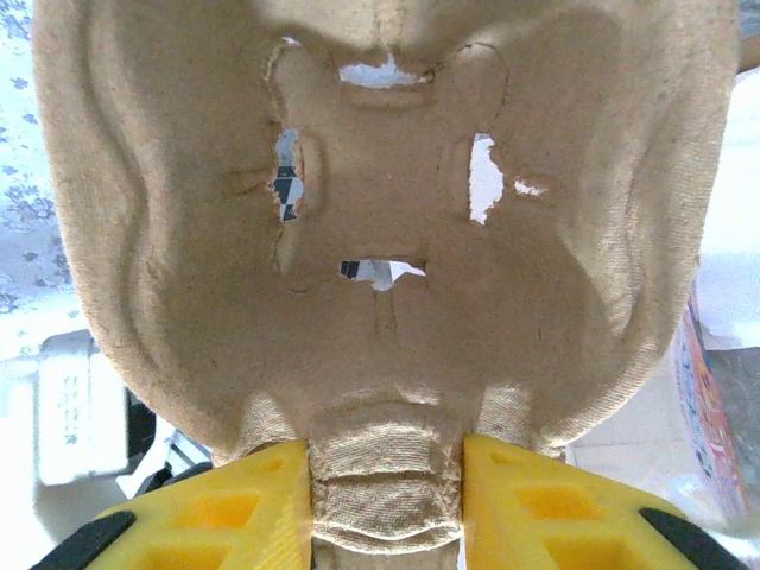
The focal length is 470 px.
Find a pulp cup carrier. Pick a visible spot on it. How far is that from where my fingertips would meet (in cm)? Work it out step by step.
Where the fingertips would meet: at (386, 461), depth: about 9.3 cm
Pulp cup carrier: at (380, 214), depth: about 10.7 cm
Forward = object depth - fingertip depth = 10.7 - 9.3 = 1.4 cm
Right of the fingertips: about -0.1 cm
Down from the fingertips: about -5.2 cm
Distance = sqrt(forward^2 + right^2 + down^2) = sqrt(1.4^2 + (-0.1)^2 + (-5.2)^2) = 5.4 cm
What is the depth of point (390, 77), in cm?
9.5
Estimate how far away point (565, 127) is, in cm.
8.5
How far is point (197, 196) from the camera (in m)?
0.09
